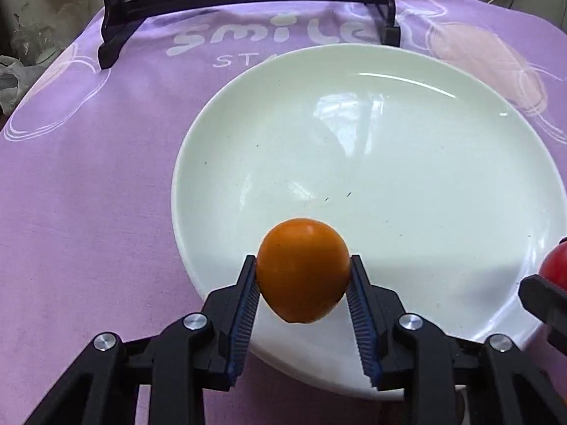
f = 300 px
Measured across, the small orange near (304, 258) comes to 3.4cm.
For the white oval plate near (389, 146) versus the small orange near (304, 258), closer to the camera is the small orange.
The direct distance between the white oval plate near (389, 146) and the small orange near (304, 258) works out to 13.6cm.
